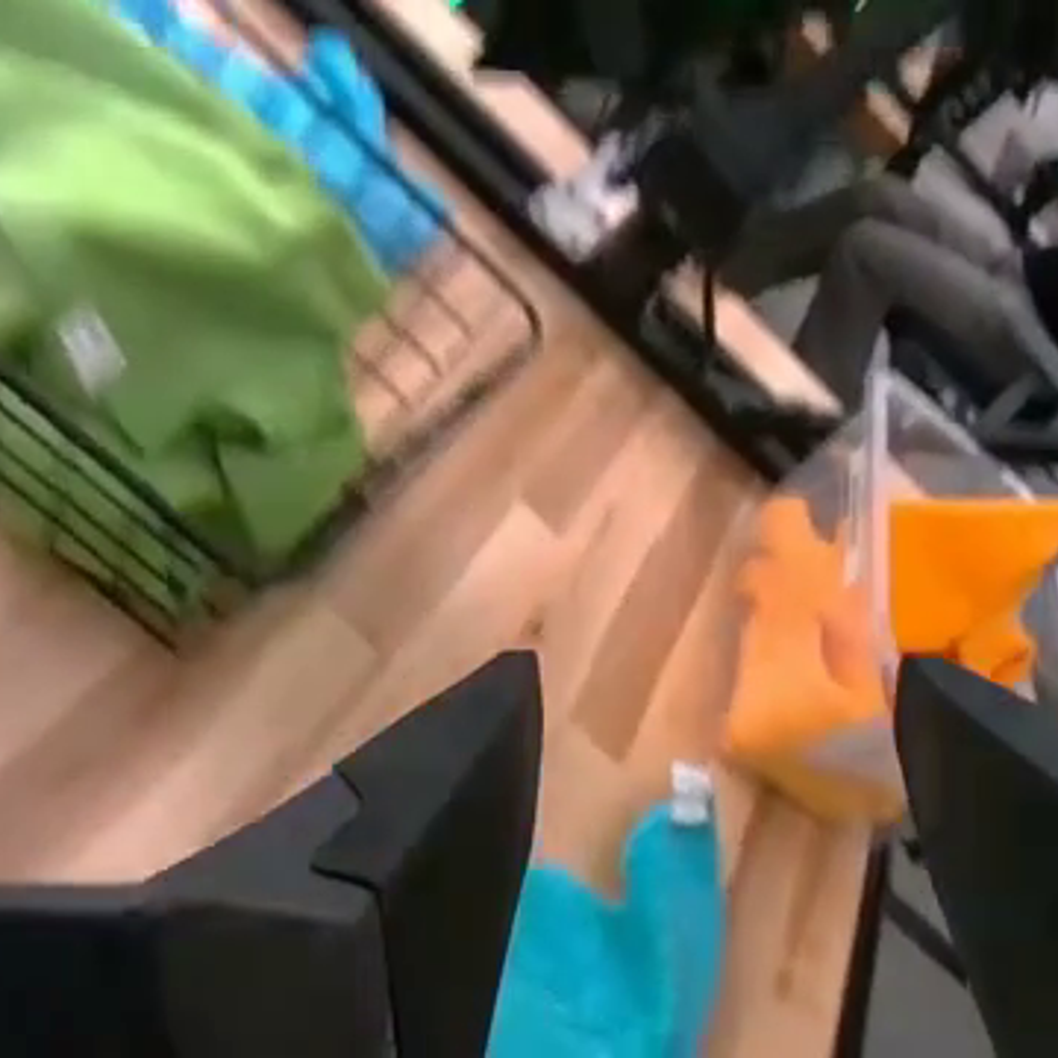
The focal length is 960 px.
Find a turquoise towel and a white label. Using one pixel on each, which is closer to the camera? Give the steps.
Turquoise towel: pixel (339, 133), depth ≈ 59.2 cm
White label: pixel (92, 351), depth ≈ 33.7 cm
Compare the depths: 33.7 < 59.2
Closer: white label
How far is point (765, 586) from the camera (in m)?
0.627
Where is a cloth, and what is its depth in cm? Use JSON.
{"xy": [615, 965], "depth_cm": 43.5}
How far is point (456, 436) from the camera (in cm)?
56.7
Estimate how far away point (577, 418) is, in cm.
64.6
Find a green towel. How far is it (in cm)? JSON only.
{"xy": [80, 195], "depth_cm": 33.8}
